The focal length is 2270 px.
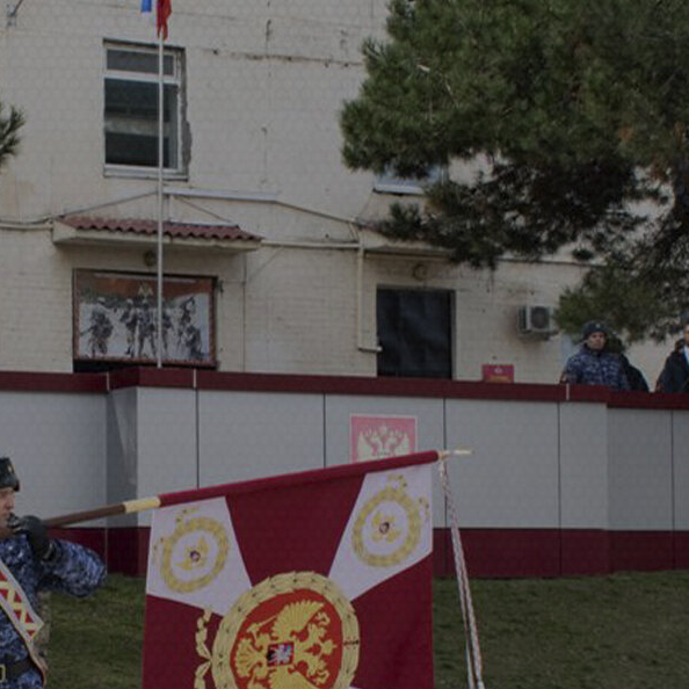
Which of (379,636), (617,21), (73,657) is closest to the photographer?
(379,636)

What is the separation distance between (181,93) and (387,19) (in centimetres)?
495

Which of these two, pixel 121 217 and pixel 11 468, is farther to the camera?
pixel 121 217

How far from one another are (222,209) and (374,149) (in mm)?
5697

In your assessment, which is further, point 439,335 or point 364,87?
point 439,335

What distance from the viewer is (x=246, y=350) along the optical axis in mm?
30919

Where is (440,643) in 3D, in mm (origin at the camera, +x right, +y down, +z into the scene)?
(772, 2412, 18224)

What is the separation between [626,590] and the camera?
2055cm

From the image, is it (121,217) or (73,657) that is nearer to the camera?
(73,657)

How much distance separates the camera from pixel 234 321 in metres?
30.9

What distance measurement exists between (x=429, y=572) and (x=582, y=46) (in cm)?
1386

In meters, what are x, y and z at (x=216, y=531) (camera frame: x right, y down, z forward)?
(-0.51, 0.75, 9.02)

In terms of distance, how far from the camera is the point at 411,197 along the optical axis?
32172 millimetres

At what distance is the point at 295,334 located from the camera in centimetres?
3131

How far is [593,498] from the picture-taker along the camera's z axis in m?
21.0

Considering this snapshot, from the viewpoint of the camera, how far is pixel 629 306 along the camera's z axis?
72.5ft

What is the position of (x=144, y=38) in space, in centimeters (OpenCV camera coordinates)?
(-267, -407, 3059)

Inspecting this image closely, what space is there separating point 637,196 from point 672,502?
4844 mm

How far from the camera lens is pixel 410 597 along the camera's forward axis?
31.5 ft

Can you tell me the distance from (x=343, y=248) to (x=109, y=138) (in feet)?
11.8

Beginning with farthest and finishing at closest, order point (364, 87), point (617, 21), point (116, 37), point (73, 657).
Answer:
point (116, 37) > point (364, 87) > point (617, 21) > point (73, 657)

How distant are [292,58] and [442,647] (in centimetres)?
1476

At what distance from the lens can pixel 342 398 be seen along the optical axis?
20.1 metres
